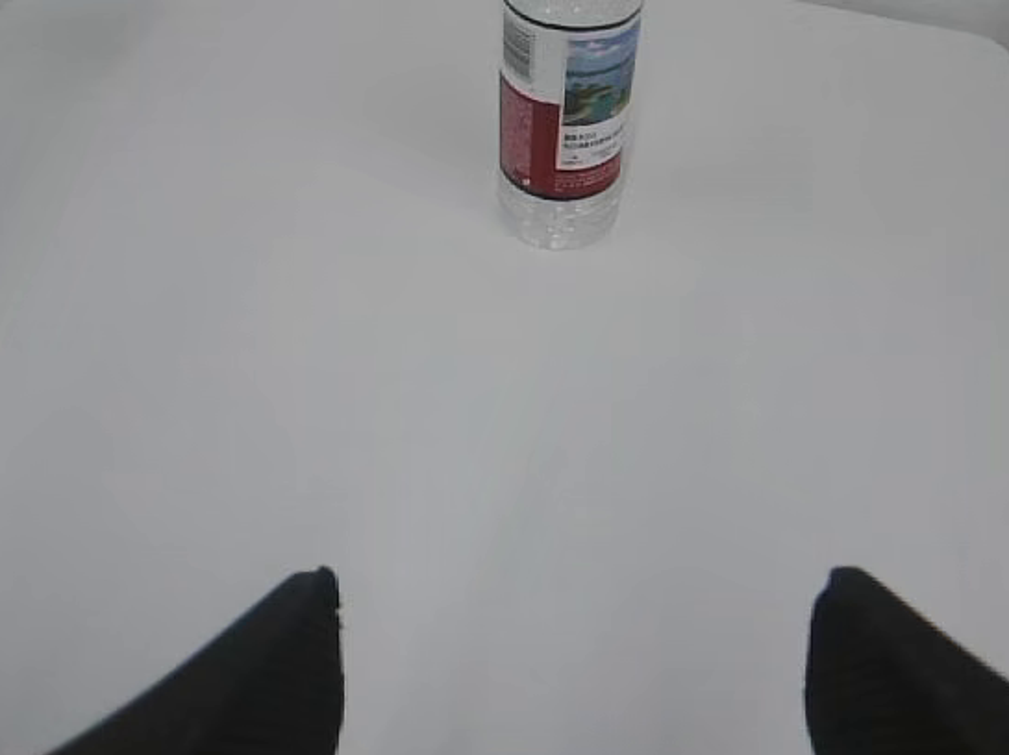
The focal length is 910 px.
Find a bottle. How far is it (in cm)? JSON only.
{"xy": [569, 50], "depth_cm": 37.7}
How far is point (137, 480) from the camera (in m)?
0.37
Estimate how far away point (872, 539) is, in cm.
38.2
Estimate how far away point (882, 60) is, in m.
0.60
